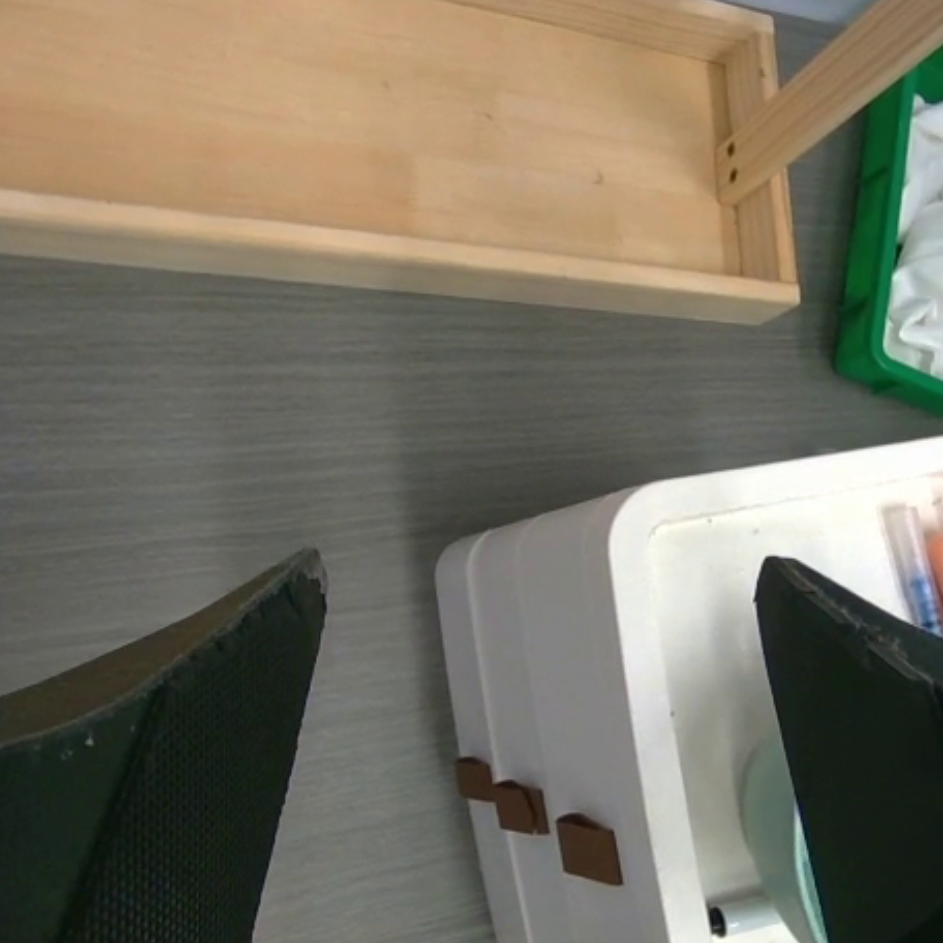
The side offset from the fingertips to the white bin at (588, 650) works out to 1.1 centimetres to the right.
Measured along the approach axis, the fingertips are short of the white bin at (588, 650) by 6.2 centimetres.
